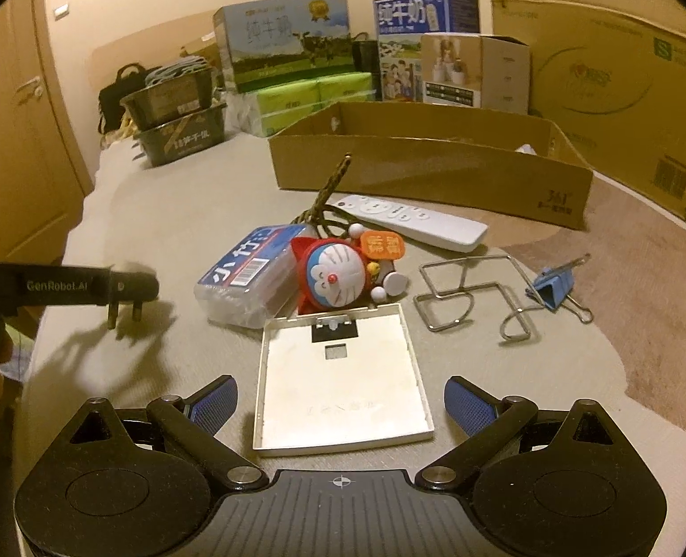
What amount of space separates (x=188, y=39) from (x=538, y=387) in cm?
181.3

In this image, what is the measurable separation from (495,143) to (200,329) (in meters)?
0.459

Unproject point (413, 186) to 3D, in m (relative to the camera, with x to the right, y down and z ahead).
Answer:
(0.069, -0.092, 0.316)

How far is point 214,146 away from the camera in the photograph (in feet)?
1.980

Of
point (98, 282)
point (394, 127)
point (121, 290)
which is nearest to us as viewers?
point (98, 282)

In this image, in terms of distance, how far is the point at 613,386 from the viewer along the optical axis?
0.144 metres

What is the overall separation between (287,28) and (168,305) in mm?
606

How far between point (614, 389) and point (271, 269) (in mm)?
226

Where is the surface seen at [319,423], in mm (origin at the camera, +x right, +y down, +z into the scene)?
(-12, 72, 154)

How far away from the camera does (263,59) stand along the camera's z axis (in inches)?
21.53

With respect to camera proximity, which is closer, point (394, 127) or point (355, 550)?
point (355, 550)

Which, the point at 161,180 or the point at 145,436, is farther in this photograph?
the point at 161,180

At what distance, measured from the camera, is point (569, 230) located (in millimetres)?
271

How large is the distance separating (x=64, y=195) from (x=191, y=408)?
187.8cm

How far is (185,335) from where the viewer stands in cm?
21.1

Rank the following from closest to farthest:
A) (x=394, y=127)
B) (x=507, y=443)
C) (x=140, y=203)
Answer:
(x=507, y=443) < (x=140, y=203) < (x=394, y=127)

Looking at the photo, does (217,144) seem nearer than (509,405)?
No

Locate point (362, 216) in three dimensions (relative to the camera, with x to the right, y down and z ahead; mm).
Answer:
(17, -54, 289)

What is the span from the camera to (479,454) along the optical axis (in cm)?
6.1

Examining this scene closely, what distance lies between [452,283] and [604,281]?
140 millimetres

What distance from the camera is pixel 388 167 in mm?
313

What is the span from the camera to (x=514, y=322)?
19.5 cm

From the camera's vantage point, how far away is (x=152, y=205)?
410 millimetres
